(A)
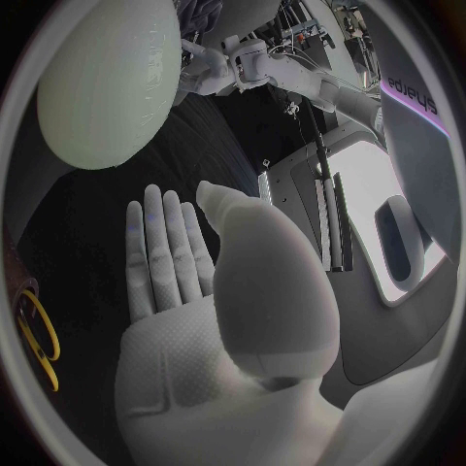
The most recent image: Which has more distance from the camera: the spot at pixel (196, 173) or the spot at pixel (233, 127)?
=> Of the spot at pixel (233, 127) and the spot at pixel (196, 173), the more distant from the viewpoint is the spot at pixel (233, 127).
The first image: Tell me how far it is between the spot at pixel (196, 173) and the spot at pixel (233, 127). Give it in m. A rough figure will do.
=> A straight line from the spot at pixel (196, 173) to the spot at pixel (233, 127) would be 1.9 m long.
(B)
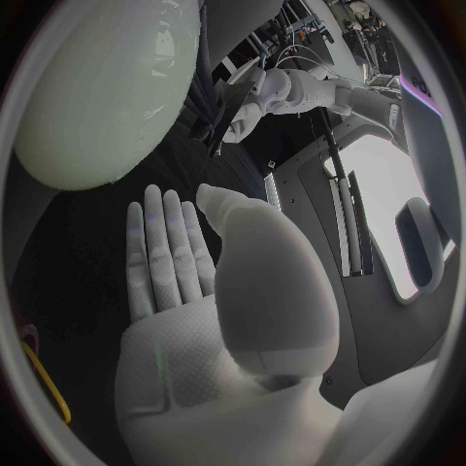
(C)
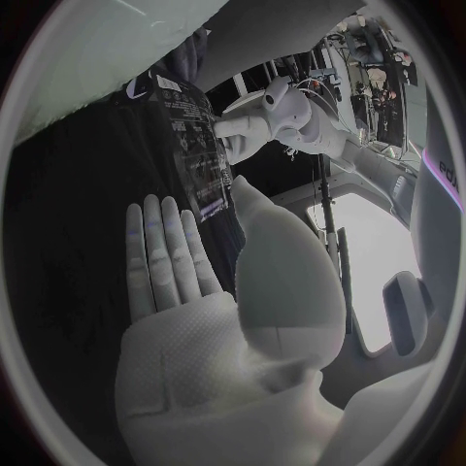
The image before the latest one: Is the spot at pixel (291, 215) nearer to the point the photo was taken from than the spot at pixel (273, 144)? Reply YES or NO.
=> YES
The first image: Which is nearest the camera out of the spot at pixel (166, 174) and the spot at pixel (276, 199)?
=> Of the spot at pixel (166, 174) and the spot at pixel (276, 199), the lower depth value goes to the spot at pixel (166, 174).
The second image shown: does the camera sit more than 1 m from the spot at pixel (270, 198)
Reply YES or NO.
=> YES
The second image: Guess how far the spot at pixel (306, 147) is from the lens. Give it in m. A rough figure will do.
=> The distance from the camera to the spot at pixel (306, 147) is 2.3 m.
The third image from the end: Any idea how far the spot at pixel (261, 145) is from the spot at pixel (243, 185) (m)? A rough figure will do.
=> The direct distance between the spot at pixel (261, 145) and the spot at pixel (243, 185) works out to 1.1 m.
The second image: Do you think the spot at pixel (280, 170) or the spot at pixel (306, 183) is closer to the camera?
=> Looking at the spot at pixel (280, 170) and the spot at pixel (306, 183), the camera sits closer to the spot at pixel (306, 183).
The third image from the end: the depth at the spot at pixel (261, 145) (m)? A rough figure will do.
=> Looking through the camera, the spot at pixel (261, 145) is about 2.5 m away.
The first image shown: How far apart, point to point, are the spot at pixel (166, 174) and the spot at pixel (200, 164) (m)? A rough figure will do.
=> The distance from the spot at pixel (166, 174) to the spot at pixel (200, 164) is 0.5 m.
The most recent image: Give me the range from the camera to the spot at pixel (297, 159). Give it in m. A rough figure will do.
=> The spot at pixel (297, 159) appears at a camera distance of 2.3 m.
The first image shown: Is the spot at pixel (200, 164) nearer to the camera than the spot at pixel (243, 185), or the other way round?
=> The nearer to the camera, of the spot at pixel (243, 185) and the spot at pixel (200, 164), is the spot at pixel (200, 164).
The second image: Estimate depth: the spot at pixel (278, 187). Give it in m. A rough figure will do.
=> From the look of it, the spot at pixel (278, 187) is 2.4 m from the camera.
